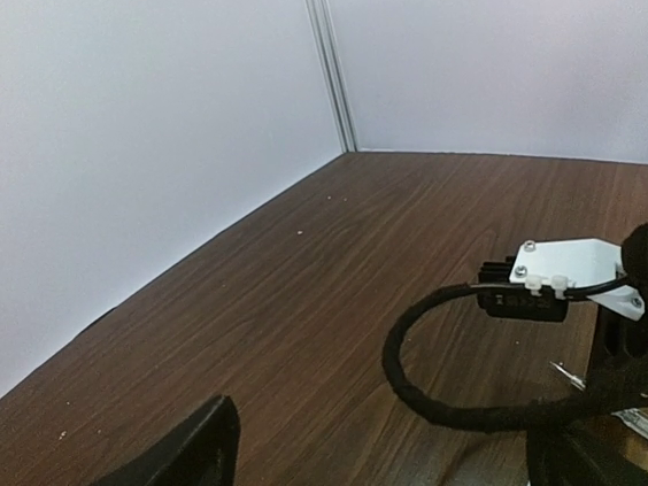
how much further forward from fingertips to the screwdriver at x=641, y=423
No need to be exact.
6 centimeters
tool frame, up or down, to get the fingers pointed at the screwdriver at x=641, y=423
down
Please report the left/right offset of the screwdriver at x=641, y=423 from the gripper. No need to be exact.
right 18 centimeters
